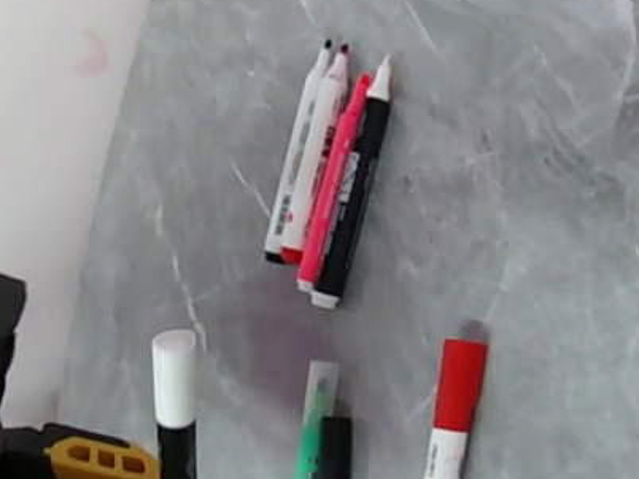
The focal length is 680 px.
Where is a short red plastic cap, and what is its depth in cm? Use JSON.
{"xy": [461, 369], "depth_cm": 27.5}
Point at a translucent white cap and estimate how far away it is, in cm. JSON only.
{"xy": [175, 346], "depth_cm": 22.6}
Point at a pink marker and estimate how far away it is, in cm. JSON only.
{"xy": [325, 201], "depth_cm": 35.6}
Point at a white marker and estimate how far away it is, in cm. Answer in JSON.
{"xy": [334, 86], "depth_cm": 36.7}
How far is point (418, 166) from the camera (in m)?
0.33
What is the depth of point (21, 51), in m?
0.65
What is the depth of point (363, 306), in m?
0.34
